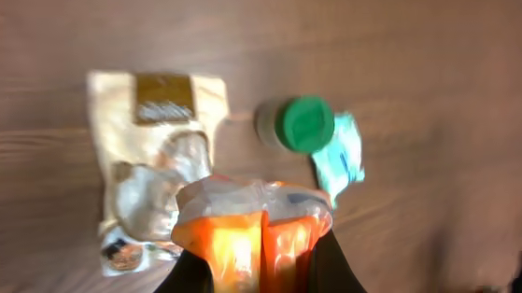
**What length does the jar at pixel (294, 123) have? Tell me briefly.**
It measures roughly 99 millimetres.

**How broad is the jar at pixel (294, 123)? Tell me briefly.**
60 millimetres wide.

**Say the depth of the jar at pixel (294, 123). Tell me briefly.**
Approximately 334 millimetres.

